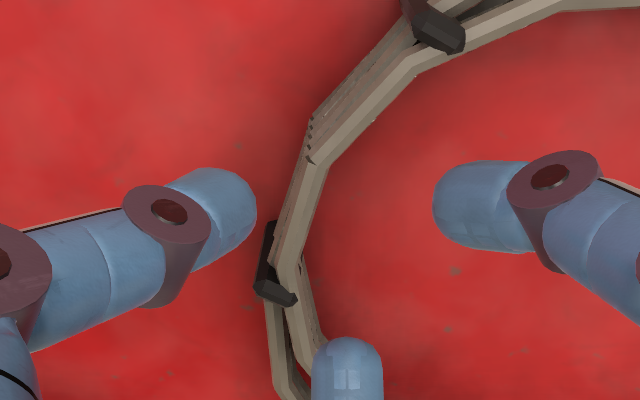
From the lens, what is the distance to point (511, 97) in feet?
0.66

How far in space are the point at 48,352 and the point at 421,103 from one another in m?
0.20

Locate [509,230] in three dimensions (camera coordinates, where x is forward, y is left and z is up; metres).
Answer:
(0.107, -0.035, -0.006)

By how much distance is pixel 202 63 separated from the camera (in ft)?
0.65

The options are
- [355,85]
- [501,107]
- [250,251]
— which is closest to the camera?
[355,85]

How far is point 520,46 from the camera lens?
0.19 metres

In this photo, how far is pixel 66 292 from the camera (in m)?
0.08

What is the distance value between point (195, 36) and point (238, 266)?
93mm

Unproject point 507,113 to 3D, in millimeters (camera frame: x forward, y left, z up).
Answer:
(203, -65, 30)

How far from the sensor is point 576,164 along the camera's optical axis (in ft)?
0.33

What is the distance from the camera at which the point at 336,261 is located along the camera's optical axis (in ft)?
0.77

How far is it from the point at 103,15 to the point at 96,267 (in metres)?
0.13

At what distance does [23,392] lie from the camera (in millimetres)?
64

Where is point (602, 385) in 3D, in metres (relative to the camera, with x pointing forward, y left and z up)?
(0.265, -0.128, -0.084)

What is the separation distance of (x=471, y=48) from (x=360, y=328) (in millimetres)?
139

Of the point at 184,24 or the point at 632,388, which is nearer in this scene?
the point at 184,24

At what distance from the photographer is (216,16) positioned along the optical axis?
0.19 metres

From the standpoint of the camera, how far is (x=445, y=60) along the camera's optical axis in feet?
0.51

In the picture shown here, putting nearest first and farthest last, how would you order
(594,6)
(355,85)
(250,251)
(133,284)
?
1. (133,284)
2. (594,6)
3. (355,85)
4. (250,251)

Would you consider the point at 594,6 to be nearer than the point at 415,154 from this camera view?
Yes

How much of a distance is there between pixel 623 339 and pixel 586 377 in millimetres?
25

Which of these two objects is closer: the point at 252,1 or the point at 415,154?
the point at 252,1

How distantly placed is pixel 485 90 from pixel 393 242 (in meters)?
0.07
